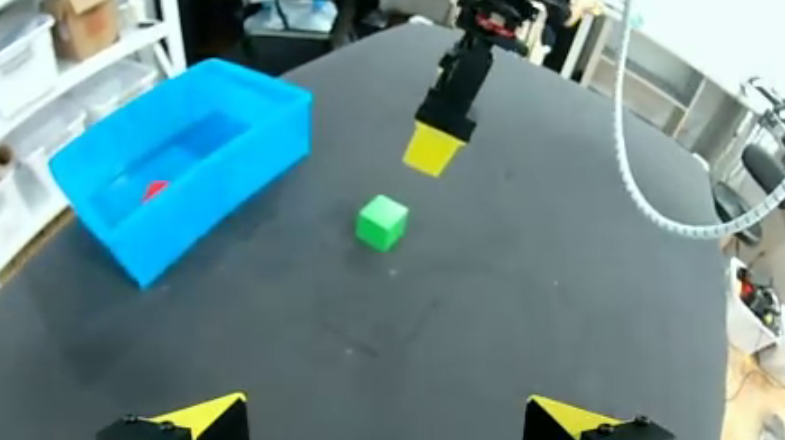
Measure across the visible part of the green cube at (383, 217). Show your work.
True span ≈ 4.4 cm
Edge pixels: (369, 245), (393, 198)
Apparent span = sqrt((393 - 369)^2 + (245 - 198)^2) = 53 px
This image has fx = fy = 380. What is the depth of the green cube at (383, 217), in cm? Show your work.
Distance = focal length * true span / apparent span = 380 * 4.4 / 53 = 31.5 cm
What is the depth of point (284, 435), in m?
0.222
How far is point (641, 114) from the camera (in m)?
2.205
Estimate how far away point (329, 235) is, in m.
0.325
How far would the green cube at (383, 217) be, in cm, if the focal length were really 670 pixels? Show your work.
Distance = focal length * true span / apparent span = 670 * 4.4 / 53 = 55.6 cm
